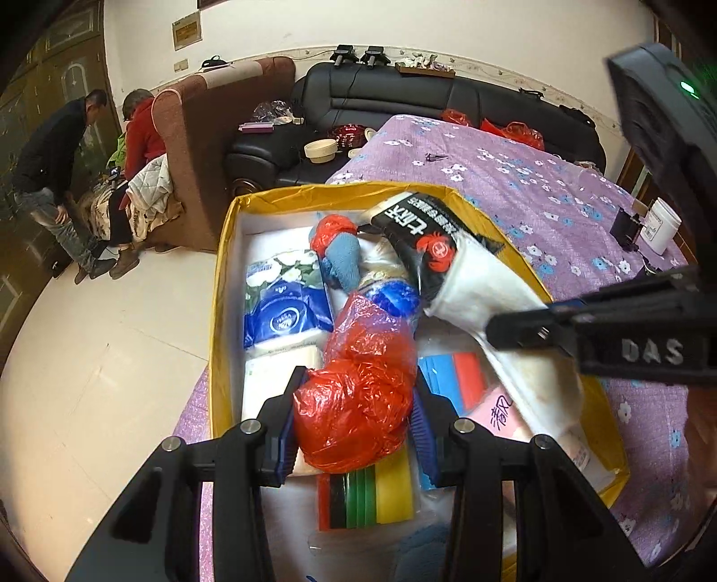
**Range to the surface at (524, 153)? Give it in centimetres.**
Approximately 50.8 centimetres

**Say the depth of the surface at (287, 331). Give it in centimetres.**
Approximately 15.2 centimetres

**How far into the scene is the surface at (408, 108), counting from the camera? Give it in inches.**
Approximately 45.8 inches

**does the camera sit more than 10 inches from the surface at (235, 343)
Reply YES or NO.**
NO

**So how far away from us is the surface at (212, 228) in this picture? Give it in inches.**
Approximately 47.6 inches

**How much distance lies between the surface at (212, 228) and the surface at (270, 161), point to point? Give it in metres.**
Approximately 0.458 metres

